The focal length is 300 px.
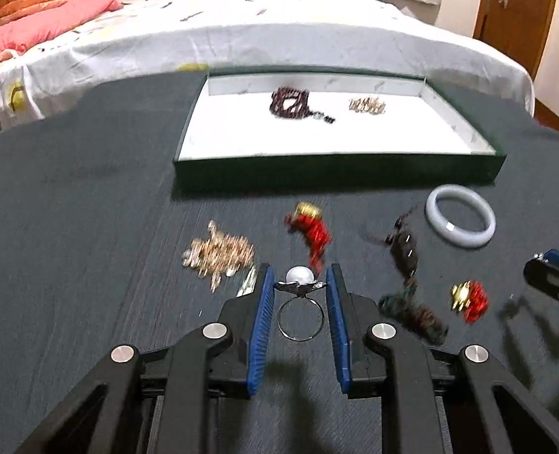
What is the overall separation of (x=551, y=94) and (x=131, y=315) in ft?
9.849

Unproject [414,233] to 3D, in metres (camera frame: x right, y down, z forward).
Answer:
(0.105, 0.006, 0.223)

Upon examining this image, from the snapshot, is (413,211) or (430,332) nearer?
(430,332)

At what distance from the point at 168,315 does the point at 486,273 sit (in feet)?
0.748

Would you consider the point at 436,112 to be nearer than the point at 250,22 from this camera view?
Yes

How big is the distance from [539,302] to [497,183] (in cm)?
15.0

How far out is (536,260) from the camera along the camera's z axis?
0.140 meters

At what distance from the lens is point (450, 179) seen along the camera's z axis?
0.263m

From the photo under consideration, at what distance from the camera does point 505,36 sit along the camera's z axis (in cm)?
146.6

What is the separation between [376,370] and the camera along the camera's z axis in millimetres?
68

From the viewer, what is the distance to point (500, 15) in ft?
4.430

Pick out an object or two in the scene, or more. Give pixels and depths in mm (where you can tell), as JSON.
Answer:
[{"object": "green tray", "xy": [340, 167], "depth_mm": 241}, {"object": "dark corded pendant", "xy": [405, 255], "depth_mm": 198}, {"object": "gold bracelet", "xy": [218, 258]}, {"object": "bed", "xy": [251, 28], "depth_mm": 501}, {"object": "pearl ring", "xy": [299, 308]}, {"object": "dark red bead string", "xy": [293, 101]}]

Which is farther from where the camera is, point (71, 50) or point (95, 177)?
point (71, 50)

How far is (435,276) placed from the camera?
0.641 feet

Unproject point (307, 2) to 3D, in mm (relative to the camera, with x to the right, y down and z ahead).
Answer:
(82, -761, 828)

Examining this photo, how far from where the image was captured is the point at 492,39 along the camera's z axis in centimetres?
151.8

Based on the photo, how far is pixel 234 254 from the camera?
20.7 cm

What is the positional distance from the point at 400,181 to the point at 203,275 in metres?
0.188
